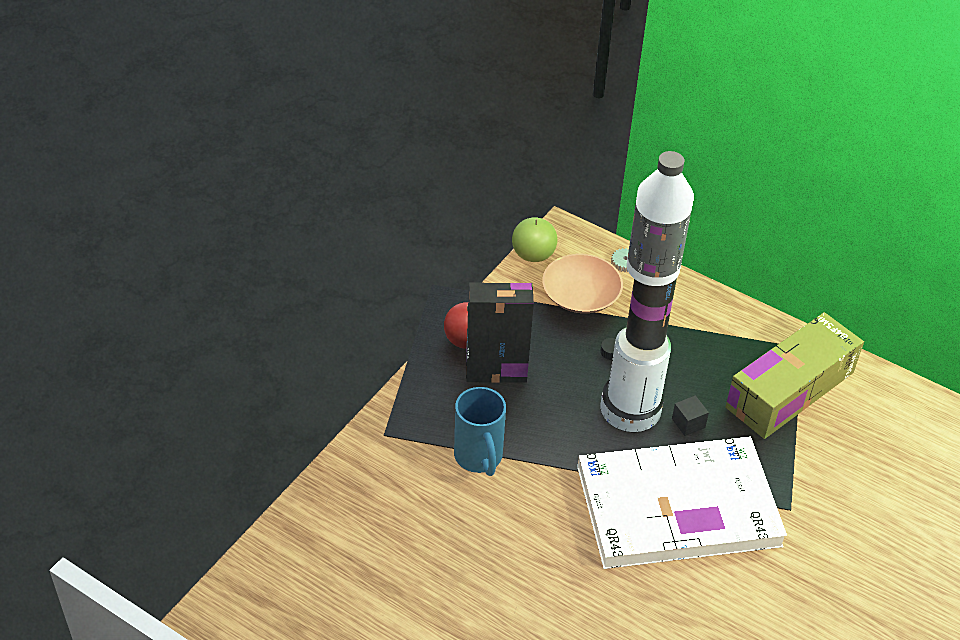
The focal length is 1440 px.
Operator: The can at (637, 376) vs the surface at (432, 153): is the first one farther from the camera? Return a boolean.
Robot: false
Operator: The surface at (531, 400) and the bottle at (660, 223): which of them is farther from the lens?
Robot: surface at (531, 400)
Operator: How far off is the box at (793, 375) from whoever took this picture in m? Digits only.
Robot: 1.97
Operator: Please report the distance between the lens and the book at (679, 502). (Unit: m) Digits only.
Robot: 1.87
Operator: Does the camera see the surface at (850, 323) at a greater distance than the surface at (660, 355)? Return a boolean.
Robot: true
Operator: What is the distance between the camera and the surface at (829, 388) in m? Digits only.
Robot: 2.04
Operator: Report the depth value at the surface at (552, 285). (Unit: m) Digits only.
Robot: 2.15
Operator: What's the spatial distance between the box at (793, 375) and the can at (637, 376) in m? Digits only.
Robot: 0.23
